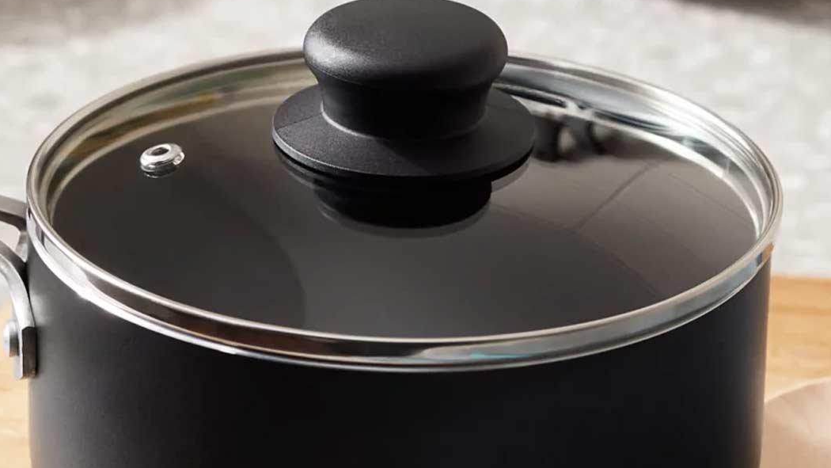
| the stainless steel rim of lid seen at 396,351 depth value | 872 mm |
| range to the spot at 85,48 | 1258 mm |
| the spot at 399,47 distance to camera | 898 mm |
| lens-to-spot at 1,165 distance | 1179 mm |
| est. distance the spot at 1,165 to the stainless steel rim of lid seen at 396,351 | 321 mm |
| viewer distance to the spot at 355,229 | 911 mm |
| Distance (the spot at 355,229, the spot at 85,48) | 354 mm |
